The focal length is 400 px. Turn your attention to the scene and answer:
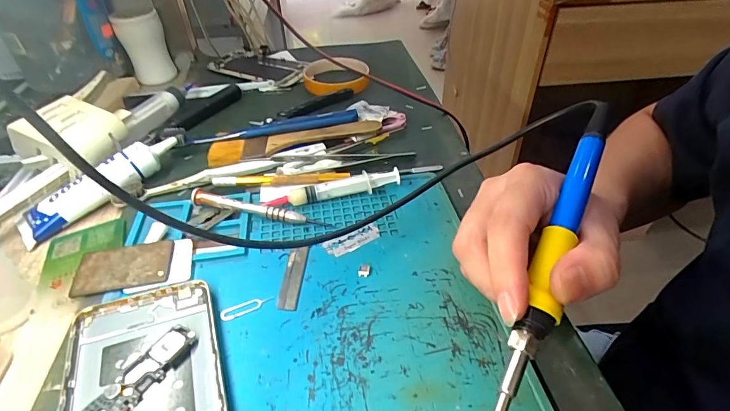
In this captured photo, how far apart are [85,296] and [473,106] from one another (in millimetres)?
1148

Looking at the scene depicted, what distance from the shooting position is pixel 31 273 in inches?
11.31

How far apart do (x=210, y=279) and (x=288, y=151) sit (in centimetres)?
14.8

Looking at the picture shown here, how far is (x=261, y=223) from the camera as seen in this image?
1.027 feet

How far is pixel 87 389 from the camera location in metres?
0.208

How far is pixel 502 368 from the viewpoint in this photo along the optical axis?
8.56 inches

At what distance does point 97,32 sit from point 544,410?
561mm

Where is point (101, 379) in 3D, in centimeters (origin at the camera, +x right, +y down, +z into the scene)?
(-14.1, 9.3, 21.4)

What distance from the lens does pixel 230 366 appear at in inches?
8.82

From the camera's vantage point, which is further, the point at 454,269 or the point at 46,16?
the point at 46,16

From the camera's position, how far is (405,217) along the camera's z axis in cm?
30.9

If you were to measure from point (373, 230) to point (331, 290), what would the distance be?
0.061 meters

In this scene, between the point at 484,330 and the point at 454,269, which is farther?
the point at 454,269

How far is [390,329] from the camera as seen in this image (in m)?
0.238

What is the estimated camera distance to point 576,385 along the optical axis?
8.26 inches

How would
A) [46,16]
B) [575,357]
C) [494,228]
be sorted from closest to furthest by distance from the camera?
[494,228], [575,357], [46,16]

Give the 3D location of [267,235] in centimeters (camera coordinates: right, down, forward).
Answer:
(-7.4, 2.3, 30.5)

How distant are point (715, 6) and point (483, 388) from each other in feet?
2.886

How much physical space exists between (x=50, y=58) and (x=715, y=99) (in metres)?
0.627

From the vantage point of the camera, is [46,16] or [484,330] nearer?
[484,330]

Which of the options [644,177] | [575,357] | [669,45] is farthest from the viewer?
[669,45]

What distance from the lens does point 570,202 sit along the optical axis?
0.209 metres

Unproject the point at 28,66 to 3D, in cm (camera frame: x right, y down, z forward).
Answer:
(-37.8, -15.6, 44.9)
